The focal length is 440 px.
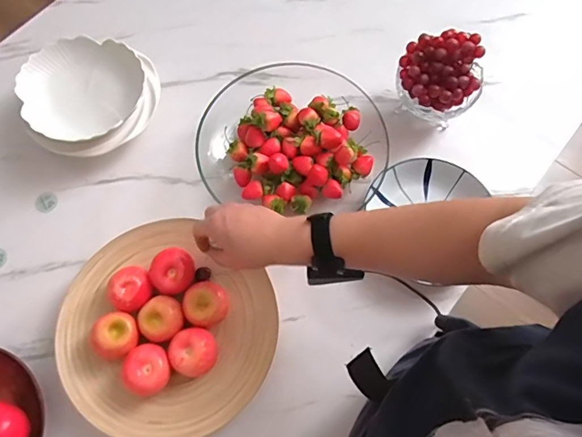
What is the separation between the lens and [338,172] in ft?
2.16

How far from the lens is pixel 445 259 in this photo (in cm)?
43.9

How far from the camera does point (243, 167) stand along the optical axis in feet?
2.18

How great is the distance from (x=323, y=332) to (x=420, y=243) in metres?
0.24

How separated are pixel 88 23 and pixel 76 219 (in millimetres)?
403

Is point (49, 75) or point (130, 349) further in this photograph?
point (49, 75)

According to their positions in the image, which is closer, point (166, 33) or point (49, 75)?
point (49, 75)

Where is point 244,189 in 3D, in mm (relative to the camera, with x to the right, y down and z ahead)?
(-70, -43, 660)

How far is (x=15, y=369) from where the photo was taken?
60.9 centimetres

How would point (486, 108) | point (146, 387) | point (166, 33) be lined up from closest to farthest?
point (146, 387)
point (166, 33)
point (486, 108)

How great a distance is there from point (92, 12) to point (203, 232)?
57.7 centimetres

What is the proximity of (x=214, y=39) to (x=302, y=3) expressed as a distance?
0.625ft

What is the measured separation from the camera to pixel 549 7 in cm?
90.4

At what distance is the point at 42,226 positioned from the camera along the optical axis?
689 millimetres

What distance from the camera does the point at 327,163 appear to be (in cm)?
65.3

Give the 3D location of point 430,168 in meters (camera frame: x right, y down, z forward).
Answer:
(0.220, -0.079, 0.688)

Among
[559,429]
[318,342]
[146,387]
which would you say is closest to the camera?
[559,429]

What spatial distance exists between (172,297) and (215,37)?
1.620 feet

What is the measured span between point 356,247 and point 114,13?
2.322ft

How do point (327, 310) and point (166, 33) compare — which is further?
point (166, 33)

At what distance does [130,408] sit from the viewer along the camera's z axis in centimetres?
57.4

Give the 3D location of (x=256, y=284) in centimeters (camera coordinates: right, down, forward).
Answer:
(-4.9, 9.5, 62.7)

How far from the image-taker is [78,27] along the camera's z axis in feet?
2.73
